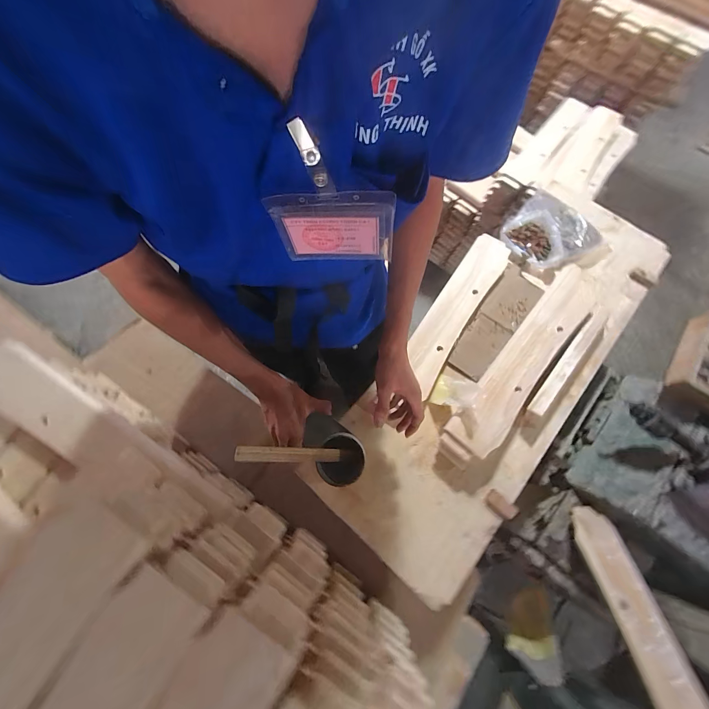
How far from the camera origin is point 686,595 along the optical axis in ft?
2.248

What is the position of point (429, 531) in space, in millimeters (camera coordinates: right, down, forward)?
(132, 314, 560)

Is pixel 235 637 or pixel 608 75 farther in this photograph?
pixel 608 75

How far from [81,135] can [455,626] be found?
2.707ft

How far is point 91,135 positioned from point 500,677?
1.163 metres

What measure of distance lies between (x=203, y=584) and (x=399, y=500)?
0.351 meters

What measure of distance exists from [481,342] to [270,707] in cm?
62.7

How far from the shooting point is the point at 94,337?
1455mm

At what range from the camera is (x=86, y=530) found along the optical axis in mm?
313

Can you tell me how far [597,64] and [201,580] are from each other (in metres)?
1.812

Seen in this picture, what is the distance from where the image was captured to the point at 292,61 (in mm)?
172

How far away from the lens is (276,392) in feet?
1.657

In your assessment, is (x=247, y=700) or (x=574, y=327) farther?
(x=574, y=327)

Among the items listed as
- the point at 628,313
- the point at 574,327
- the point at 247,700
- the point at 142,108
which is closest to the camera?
the point at 142,108

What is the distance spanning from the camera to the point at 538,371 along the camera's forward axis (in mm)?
601

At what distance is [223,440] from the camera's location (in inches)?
26.87

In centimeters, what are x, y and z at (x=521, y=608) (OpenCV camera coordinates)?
(42.4, 64.2, 80.1)

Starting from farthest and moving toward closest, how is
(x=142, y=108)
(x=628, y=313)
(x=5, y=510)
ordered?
1. (x=628, y=313)
2. (x=5, y=510)
3. (x=142, y=108)

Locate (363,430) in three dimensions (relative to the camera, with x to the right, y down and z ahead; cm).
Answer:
(1.7, 14.7, 61.7)

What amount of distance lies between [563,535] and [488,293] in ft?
1.722

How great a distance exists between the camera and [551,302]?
63.9 centimetres

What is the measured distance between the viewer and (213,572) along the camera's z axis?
324mm

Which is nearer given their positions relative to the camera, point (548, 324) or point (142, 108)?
point (142, 108)
